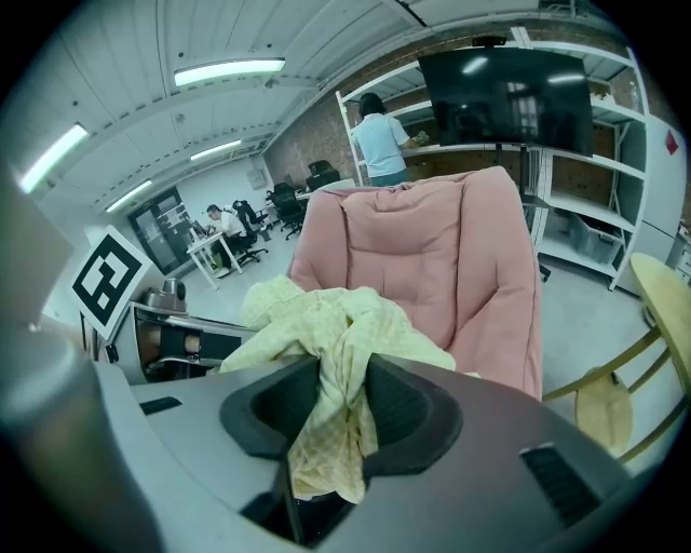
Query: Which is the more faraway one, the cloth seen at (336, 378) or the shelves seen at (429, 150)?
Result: For the cloth seen at (336, 378) versus the shelves seen at (429, 150), the deeper object is the shelves.
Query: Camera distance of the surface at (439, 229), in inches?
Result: The surface at (439, 229) appears at a camera distance of 15.6 inches.
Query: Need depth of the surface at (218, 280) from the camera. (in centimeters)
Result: Measured from the camera, the surface at (218, 280) is 254.7 centimeters away.
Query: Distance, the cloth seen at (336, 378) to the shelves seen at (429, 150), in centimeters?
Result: Going straight from the cloth seen at (336, 378) to the shelves seen at (429, 150) covers 185.7 centimeters.
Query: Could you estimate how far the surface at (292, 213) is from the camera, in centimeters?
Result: The surface at (292, 213) appears at a camera distance of 329.7 centimeters.
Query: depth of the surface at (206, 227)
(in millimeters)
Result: The distance from the camera to the surface at (206, 227) is 2641 millimeters.
